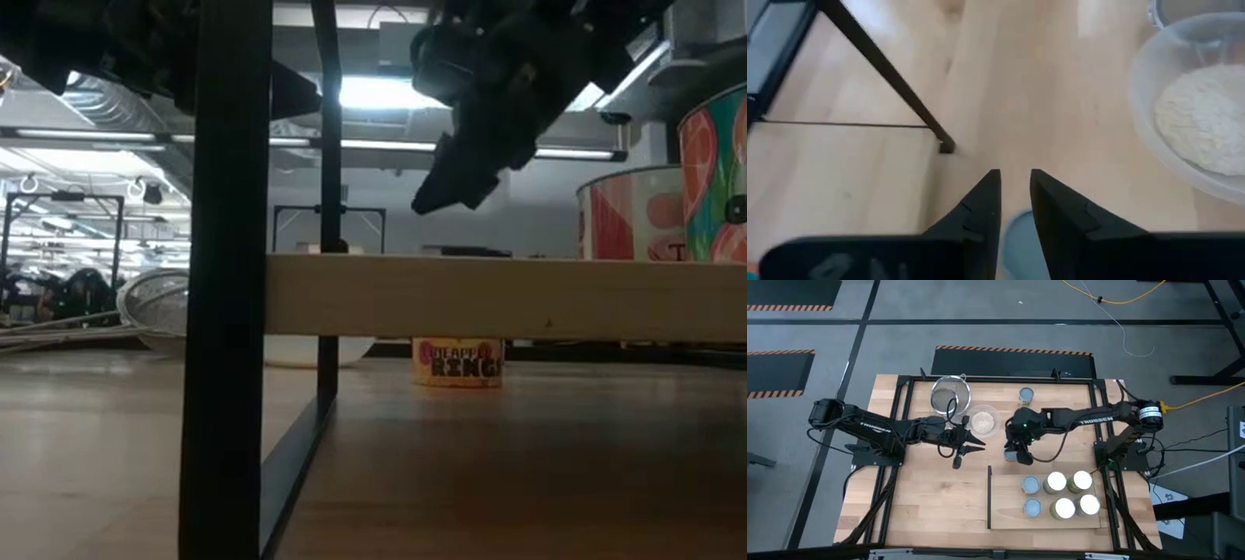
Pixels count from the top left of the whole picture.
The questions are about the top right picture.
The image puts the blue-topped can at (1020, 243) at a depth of 210 millimetres.
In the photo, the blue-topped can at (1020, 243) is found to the right of the gripper.
